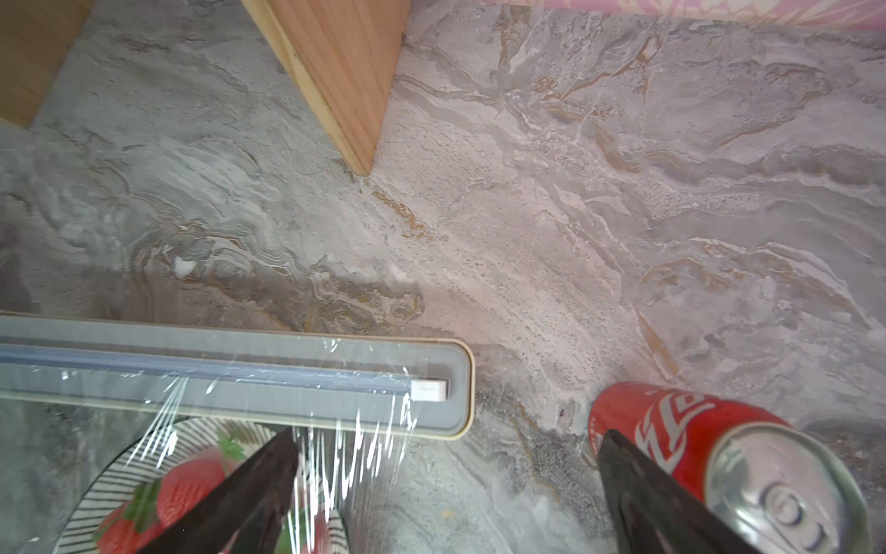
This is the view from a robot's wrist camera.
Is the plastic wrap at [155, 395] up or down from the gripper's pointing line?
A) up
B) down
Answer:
B)
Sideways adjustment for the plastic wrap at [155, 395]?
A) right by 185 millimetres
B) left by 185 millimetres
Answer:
B)
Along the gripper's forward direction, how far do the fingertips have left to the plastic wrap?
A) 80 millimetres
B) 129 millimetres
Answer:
A)
